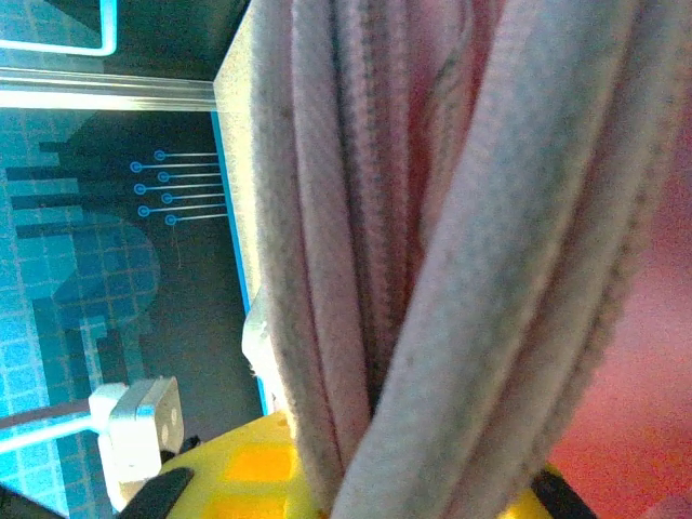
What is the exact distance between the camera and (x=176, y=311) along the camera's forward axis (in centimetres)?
70.6

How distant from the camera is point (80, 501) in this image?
0.62m

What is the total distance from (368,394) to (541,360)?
0.092ft

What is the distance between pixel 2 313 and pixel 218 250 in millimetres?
317

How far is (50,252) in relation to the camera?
62.6 cm

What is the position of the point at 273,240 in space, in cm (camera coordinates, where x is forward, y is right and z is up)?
(6.9, -1.2, 0.4)

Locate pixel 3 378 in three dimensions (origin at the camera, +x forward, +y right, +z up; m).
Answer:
(0.589, -0.484, -0.162)

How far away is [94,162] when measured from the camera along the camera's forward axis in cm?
66.2

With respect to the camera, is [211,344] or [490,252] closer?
[490,252]

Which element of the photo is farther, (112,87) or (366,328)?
(112,87)

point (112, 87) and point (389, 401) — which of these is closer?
point (389, 401)

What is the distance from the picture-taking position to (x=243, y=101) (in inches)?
22.62

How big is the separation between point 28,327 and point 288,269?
0.71 meters

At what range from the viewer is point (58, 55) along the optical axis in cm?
59.0

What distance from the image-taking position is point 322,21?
0.07 metres

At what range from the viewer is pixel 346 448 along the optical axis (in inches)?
2.64

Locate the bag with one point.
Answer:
(433,270)

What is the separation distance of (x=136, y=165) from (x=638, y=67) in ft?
2.46
